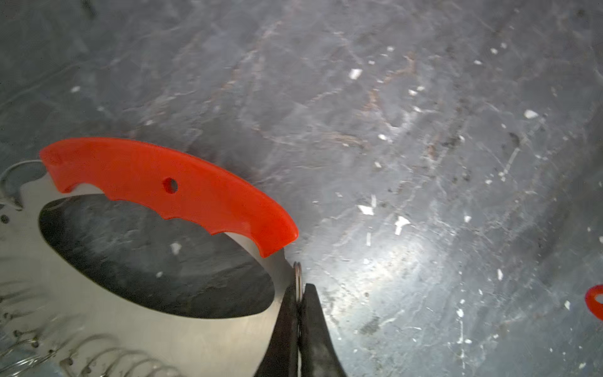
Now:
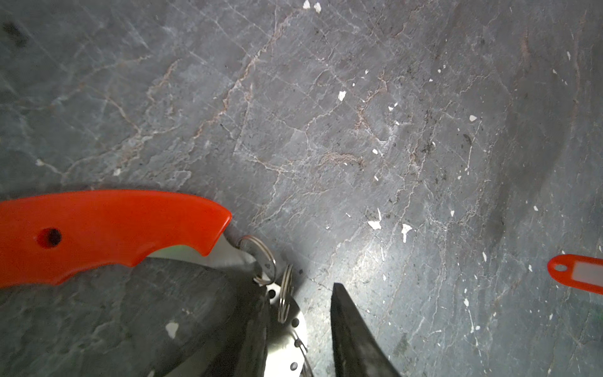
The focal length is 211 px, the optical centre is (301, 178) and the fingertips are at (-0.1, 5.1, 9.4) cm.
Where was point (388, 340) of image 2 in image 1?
[357, 316]
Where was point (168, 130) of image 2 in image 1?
[187, 93]
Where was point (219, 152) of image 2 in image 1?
[225, 117]
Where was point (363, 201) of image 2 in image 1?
[358, 185]
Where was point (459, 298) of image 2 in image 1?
[451, 305]
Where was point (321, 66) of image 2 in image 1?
[337, 40]
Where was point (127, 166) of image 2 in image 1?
[156, 119]
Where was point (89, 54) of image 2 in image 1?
[135, 24]
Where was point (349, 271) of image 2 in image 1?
[329, 245]
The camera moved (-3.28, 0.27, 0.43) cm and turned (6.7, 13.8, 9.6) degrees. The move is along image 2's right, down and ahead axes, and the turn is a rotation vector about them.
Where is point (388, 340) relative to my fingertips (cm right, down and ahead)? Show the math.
Match in image 1: (357, 316)
Lens distortion: small
Corrected for the turn = (357, 316) rotated by (-6.7, -13.8, -9.6) degrees = (332, 338)
Shift in x = 332 - 388 = -56 px
Pixels from centre = 332 - 301 = 31 px
Depth = (focal length × move right - pixels from centre × move ahead) / shift = (211 × (-3.28) - 31 × 0.43) / (-56) = (-692.08 - 13.33) / (-56) = -705.41 / (-56) = 12.6 cm
Right of the camera ≈ 5.2 cm
Down from the camera ≈ 9.0 cm
Offset = (right, down, depth) - fingertips = (5.2, 9.0, 12.6) - (-0.1, 5.1, 9.4) = (5.3, 3.9, 3.2) cm
Would closing now pinch that exact spot? no
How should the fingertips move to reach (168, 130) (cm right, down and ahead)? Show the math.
Match in image 1: (187, 93)
Lens distortion: small
Corrected for the turn = (187, 93) rotated by (-6.7, -13.8, -9.6) degrees = (103, 135)
Shift in x = 103 - 168 = -65 px
Pixels from centre = 103 - 301 = -198 px
Depth = (focal length × move right - pixels from centre × move ahead) / shift = (211 × (-3.28) - (-198) × 0.43) / (-65) = (-692.08 - (-85.14)) / (-65) = -606.94 / (-65) = 9.3 cm
Right of the camera = (x - centre x) × depth / focal length = (168 - 301) × 9.3 / 211 = -5.9 cm
Down from the camera = (y - centre y) × depth / focal length = (130 - 178) × 9.3 / 211 = -2.1 cm
Offset = (right, down, depth) - fingertips = (-5.9, -2.1, 9.3) - (-0.1, 5.1, 9.4) = (-5.8, -7.2, -0.1) cm
Would closing now pinch that exact spot? no
